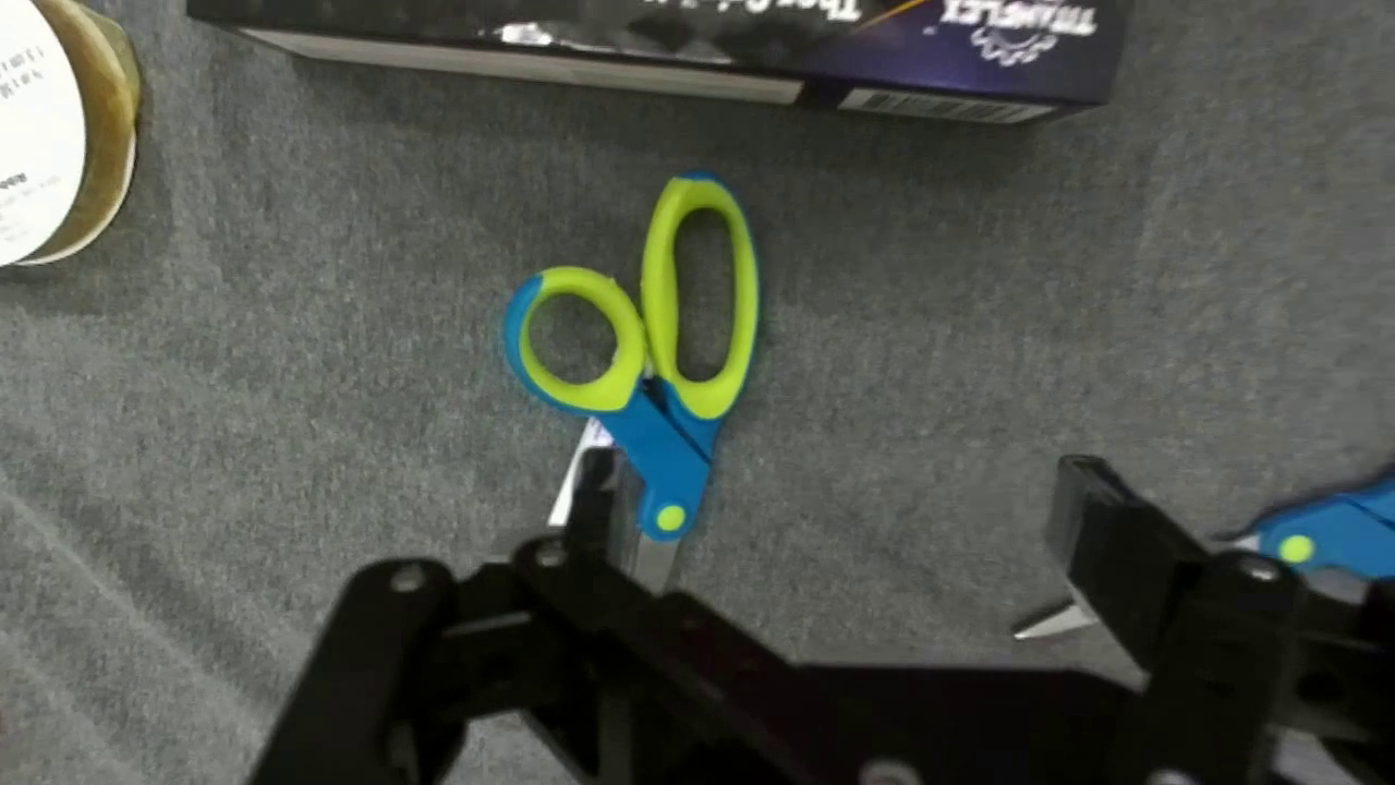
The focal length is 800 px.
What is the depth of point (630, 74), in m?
0.224
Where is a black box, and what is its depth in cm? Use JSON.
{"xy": [654, 44], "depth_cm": 20.2}
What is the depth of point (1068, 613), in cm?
28.8
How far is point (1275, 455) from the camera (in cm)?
27.3
